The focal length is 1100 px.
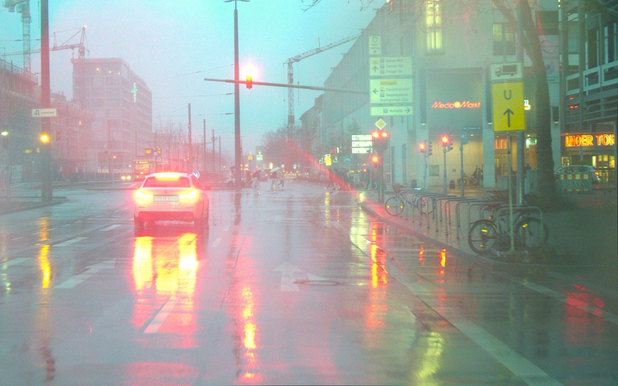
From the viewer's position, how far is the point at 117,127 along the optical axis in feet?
167

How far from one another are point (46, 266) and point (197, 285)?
23.6m

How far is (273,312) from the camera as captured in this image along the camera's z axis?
51.2m

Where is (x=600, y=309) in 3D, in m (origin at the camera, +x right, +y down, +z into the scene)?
(5.05, 2.07, 18.98)

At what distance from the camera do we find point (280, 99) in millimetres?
51170

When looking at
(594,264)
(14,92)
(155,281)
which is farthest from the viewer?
(14,92)

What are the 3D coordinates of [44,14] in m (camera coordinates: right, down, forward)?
(-11.90, -7.85, 49.95)

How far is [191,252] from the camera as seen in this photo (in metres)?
29.0

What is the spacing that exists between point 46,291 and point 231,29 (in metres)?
14.7

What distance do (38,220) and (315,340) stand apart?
45.5 feet

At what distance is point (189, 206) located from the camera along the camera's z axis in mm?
28952

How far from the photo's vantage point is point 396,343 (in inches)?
2013

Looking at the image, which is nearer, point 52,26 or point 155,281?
point 155,281

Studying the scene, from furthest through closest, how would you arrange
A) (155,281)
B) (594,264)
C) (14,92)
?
1. (14,92)
2. (155,281)
3. (594,264)

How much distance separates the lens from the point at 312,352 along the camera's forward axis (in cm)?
5081

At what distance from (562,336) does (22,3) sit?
36625 mm

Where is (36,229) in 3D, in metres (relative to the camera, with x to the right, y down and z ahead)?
(-12.36, 1.84, 50.40)

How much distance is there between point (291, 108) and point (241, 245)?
74.9 ft

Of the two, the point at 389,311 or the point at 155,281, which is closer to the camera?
the point at 155,281

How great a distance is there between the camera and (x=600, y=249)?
1899 cm

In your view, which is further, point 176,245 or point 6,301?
point 6,301

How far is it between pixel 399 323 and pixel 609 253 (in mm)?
32791

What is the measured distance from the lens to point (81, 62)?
166 feet
